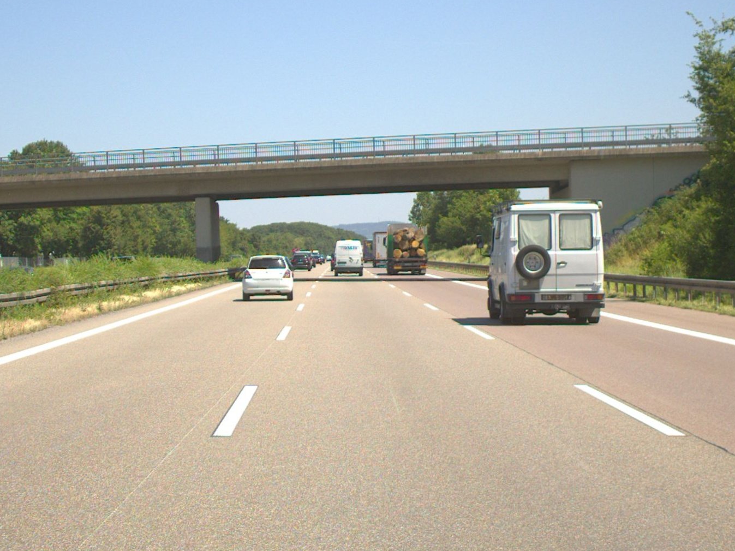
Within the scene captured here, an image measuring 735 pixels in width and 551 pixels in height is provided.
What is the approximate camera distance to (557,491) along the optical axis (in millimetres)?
12068

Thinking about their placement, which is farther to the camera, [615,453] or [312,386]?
[312,386]

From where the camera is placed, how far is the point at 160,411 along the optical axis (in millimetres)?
17949

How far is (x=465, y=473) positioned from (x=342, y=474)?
880 mm

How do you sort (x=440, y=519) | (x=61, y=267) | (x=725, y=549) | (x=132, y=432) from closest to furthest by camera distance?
(x=725, y=549)
(x=440, y=519)
(x=132, y=432)
(x=61, y=267)

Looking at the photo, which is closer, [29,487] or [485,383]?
[29,487]

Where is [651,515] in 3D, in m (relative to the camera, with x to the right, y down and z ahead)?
(1.66, 1.39, 10.96)

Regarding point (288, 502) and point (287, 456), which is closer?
point (288, 502)

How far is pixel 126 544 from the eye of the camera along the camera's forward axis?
32.1ft

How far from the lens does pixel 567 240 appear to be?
38.7 metres

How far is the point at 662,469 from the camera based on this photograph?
13.2 meters

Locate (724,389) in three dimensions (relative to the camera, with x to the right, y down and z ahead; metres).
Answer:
(3.88, 1.24, 20.40)

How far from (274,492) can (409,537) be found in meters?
2.01

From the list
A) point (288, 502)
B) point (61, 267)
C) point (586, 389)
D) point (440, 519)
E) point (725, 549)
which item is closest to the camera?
point (725, 549)

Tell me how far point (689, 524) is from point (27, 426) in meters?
7.62

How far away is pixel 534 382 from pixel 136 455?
8828mm

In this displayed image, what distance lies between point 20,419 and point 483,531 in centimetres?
798

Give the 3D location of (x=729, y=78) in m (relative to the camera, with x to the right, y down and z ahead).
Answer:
(12.07, -6.53, 62.53)

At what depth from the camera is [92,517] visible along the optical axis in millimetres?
10782

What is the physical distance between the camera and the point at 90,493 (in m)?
11.9

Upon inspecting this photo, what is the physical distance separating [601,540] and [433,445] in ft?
16.2

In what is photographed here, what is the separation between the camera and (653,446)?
48.5ft

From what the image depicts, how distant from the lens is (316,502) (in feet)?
37.4
